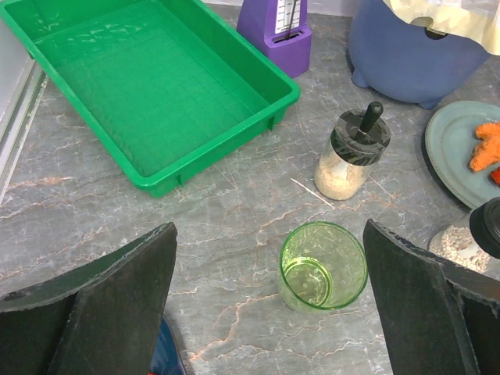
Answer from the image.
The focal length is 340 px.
1. Suppose the gripper grabbed at its current spot and missed the bottle at (496, 234); from the camera's view, was the bottle at (496, 234) to the right or left of the miss?
A. left
B. right
B
2. To centre the green tray at (173, 89) in the frame, would a left or right pan of the camera help?
A. left
B. right
A
